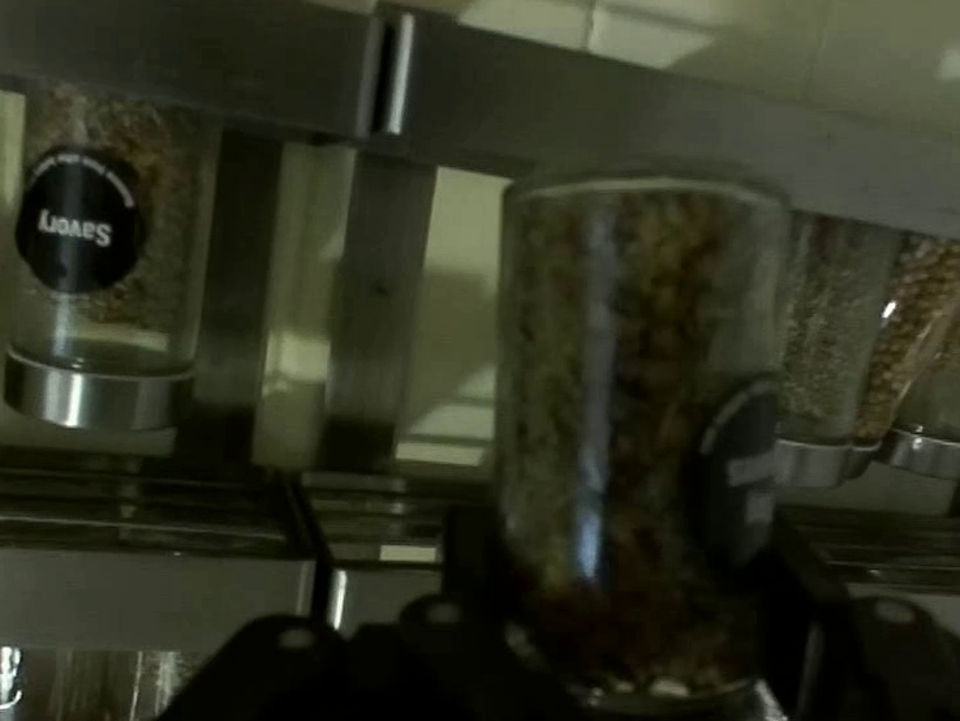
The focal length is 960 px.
Question: Reading the scene left to right like a line of text, which comes first, the spice jar at (121, 153) or the Dill Weed jar at (642, 254)?
Answer: the spice jar

Question: After flipping this image so top swaps with bottom, is the spice jar at (121, 153) on the right or left?
Answer: left

Question: Suppose the Dill Weed jar at (642, 254) and the spice jar at (121, 153) were aligned directly in front of the lens, one behind the other. Which would be hidden, the Dill Weed jar at (642, 254) or the spice jar at (121, 153)?
Answer: the spice jar

Question: Scanning the photo from its left edge to its right, does the centre come before or after the Dill Weed jar at (642, 254)?
Answer: before

Question: If a background remover erased everything farther away than the nearer of the spice jar at (121, 153) and the Dill Weed jar at (642, 254), would the spice jar at (121, 153) survive?
Answer: no

